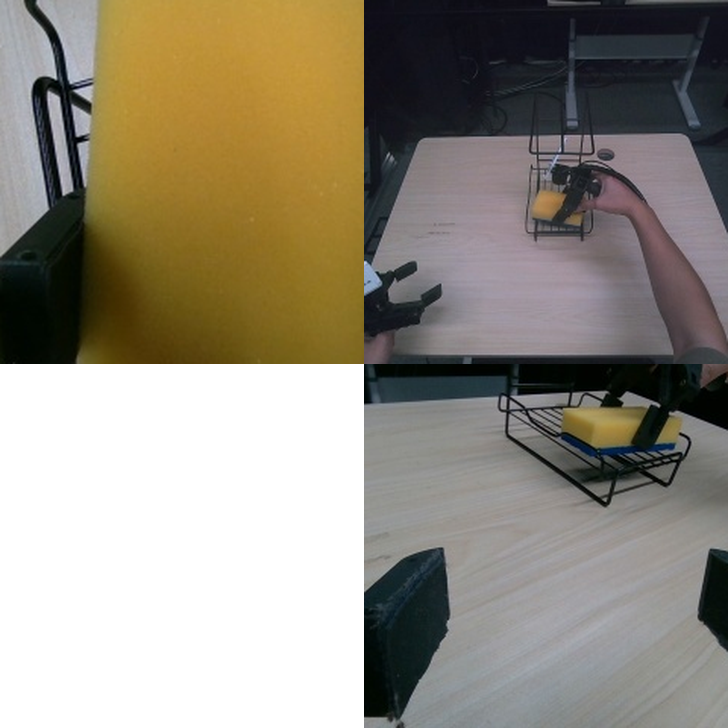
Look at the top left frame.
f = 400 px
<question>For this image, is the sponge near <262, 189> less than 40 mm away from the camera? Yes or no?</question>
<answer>No.</answer>
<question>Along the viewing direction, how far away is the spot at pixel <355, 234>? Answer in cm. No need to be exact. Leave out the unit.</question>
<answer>6</answer>
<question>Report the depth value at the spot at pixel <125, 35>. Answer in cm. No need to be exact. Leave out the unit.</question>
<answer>7</answer>
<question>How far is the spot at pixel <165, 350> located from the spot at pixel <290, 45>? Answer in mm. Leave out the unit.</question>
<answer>54</answer>
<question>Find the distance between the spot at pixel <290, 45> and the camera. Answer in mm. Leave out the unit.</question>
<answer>64</answer>
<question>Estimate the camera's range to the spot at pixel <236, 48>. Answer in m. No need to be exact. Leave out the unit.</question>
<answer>0.06</answer>
